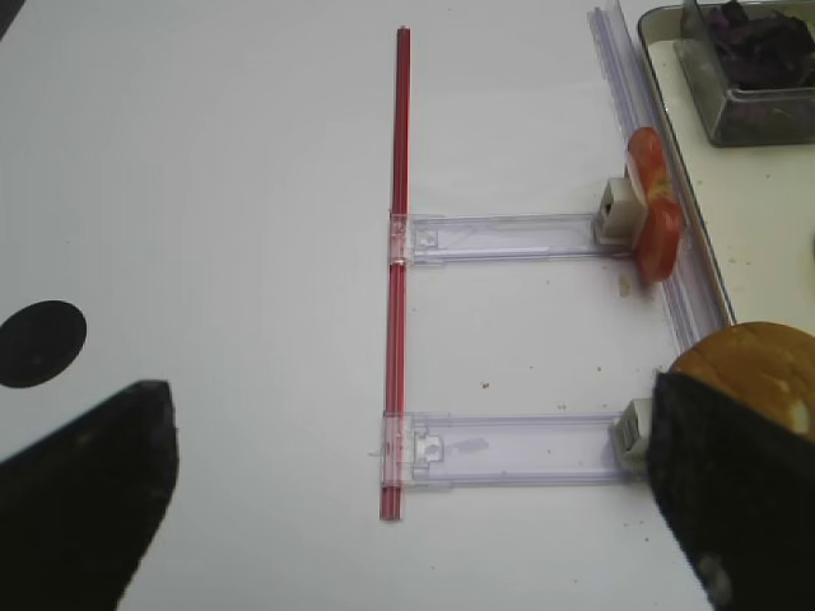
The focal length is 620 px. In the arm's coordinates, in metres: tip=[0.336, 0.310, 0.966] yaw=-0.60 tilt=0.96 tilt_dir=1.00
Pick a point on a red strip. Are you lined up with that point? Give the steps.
Red strip: at (395, 369)
Spot straight below the gripper: (422, 583)
Error right in the picture ~ -0.014 m
Error up in the picture ~ 0.111 m
Picture right, in the arm's axes = (cos(yaw), sin(yaw)) = (cos(-0.60), sin(-0.60)) = (0.825, -0.565)
Picture up, in the arm's axes = (-sin(yaw), cos(yaw)) = (0.565, 0.825)
Move = error right * picture right + error up * picture up = -0.014 * (0.825, -0.565) + 0.111 * (0.565, 0.825) = (0.051, 0.099) m
New position = tip + move = (0.336, 0.310) + (0.051, 0.099) = (0.387, 0.409) m
Distance to move = sqrt(0.051**2 + 0.099**2) = 0.111 m
Lined up (within 0.02 m)? 0.111 >= 0.02, so no
